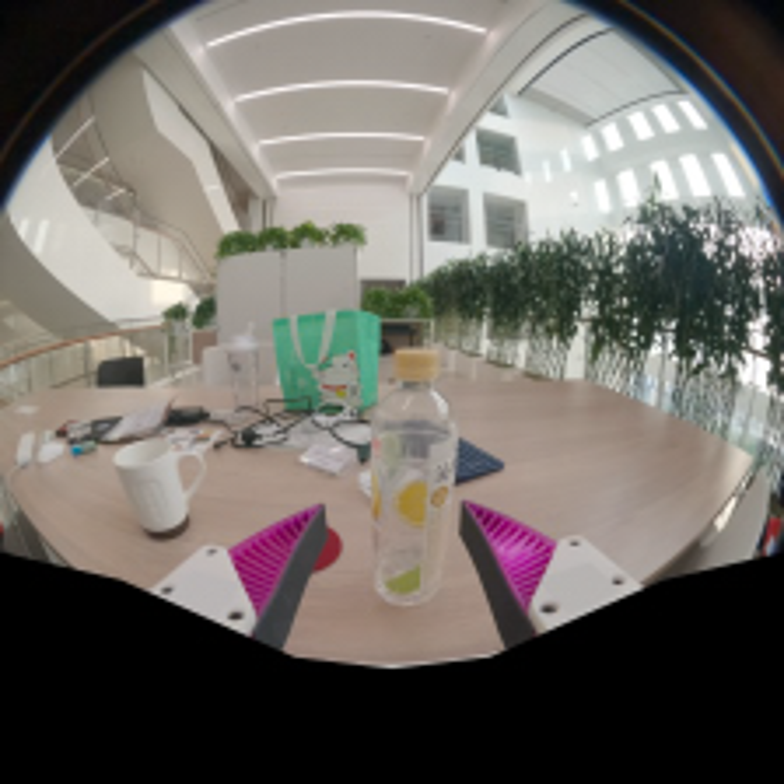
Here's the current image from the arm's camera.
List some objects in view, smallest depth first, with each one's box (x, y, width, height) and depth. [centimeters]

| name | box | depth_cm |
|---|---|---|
| clear plastic bottle | [371, 350, 87, 256] | 18.7 |
| white mug | [112, 438, 94, 98] | 24.5 |
| red round coaster | [312, 528, 31, 42] | 31.2 |
| dark blue notebook | [455, 438, 49, 45] | 48.9 |
| green tote bag | [273, 312, 109, 98] | 73.8 |
| green potted plant | [525, 231, 67, 147] | 245.7 |
| green potted plant | [217, 231, 42, 28] | 272.8 |
| green potted plant | [256, 228, 34, 24] | 281.2 |
| green potted plant | [161, 301, 28, 63] | 284.1 |
| green potted plant | [287, 220, 42, 28] | 287.9 |
| green potted plant | [329, 224, 39, 24] | 294.1 |
| green potted plant | [192, 298, 25, 31] | 298.0 |
| green potted plant | [360, 287, 32, 31] | 311.8 |
| green potted plant | [392, 284, 42, 34] | 314.6 |
| green potted plant | [486, 245, 46, 123] | 319.8 |
| green potted plant | [452, 256, 38, 98] | 407.6 |
| green potted plant | [420, 262, 38, 88] | 518.9 |

